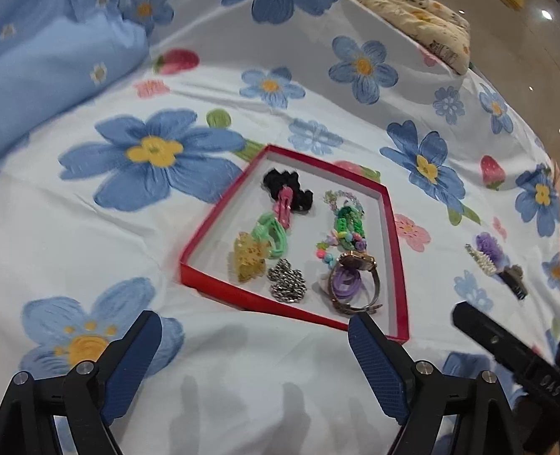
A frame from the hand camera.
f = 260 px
point column 398, row 219 z distance from camera: 394mm
point column 247, row 319 distance to camera: 160mm
pixel of the black scrunchie: column 288, row 187
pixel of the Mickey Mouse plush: not visible
